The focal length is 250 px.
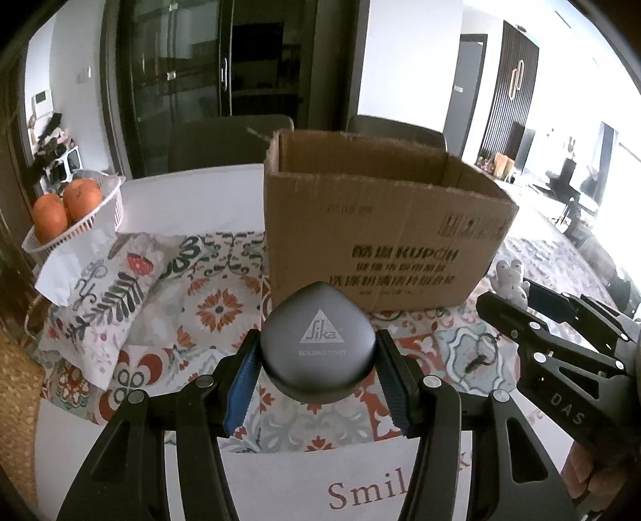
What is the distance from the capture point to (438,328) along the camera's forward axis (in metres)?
0.254

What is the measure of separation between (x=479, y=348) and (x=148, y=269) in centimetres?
40.0

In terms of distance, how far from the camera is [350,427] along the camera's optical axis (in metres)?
0.177

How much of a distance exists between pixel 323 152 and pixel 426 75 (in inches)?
55.24

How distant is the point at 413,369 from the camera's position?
85 millimetres

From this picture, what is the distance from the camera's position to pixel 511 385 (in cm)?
19.6

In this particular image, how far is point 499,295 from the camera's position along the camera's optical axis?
0.126 m

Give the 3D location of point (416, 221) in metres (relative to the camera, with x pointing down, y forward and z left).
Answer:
(-0.039, 0.177, -0.076)

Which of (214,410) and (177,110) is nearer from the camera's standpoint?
(214,410)

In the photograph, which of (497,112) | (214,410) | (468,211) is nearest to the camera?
(214,410)

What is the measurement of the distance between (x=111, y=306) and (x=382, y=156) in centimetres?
35.2

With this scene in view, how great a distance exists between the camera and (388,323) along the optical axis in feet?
0.843

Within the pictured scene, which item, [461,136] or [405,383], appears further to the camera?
[461,136]

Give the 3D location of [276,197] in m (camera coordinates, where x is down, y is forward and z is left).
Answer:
(-0.049, 0.156, 0.027)

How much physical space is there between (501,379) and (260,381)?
10.32 inches

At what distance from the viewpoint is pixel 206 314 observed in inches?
9.73

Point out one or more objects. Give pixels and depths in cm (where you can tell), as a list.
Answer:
- white basket [104, 209]
- white table [192, 200]: 42.0 cm
- tiled-pattern cloth [216, 309]: 25.3 cm
- patterned pillow [100, 297]
- grey rounded case [319, 349]: 9.7 cm

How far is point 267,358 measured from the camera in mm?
95
